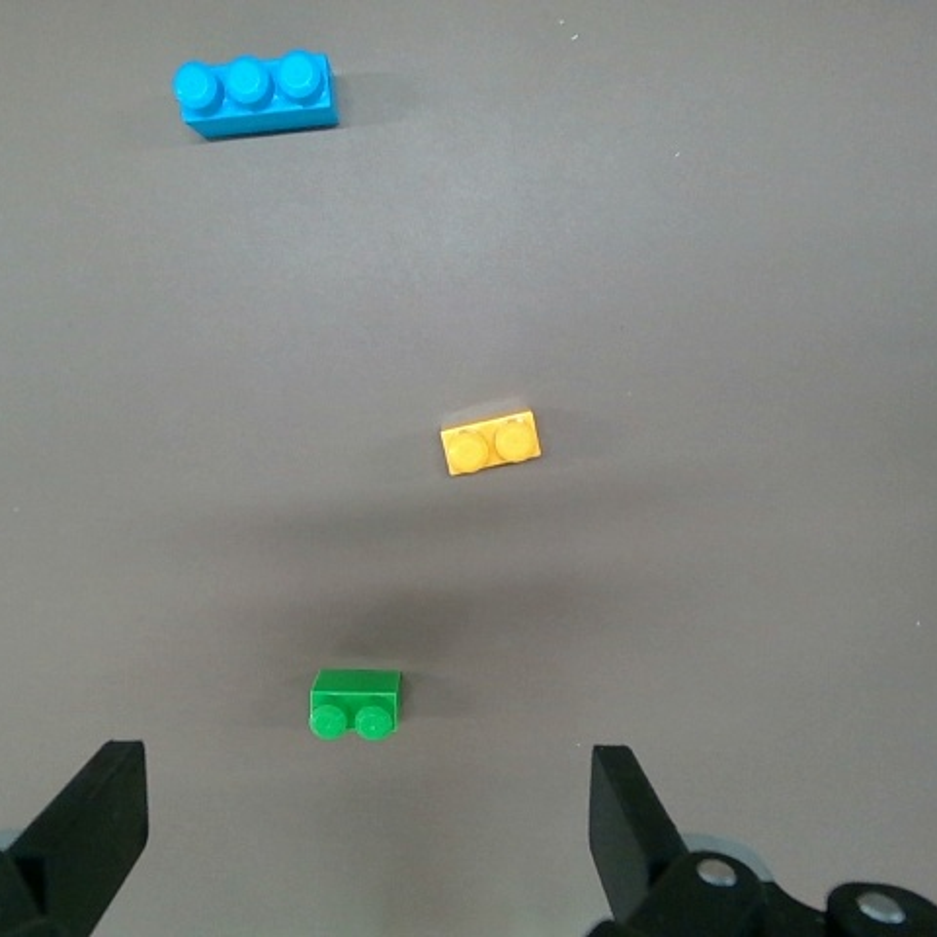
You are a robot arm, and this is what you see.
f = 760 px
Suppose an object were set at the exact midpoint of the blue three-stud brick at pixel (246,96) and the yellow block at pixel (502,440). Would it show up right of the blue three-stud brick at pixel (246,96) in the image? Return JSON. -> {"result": "yes"}
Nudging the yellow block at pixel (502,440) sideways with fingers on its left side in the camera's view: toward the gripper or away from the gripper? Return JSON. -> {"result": "away from the gripper"}
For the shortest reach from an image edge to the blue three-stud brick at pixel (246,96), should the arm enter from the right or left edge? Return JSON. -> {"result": "left"}
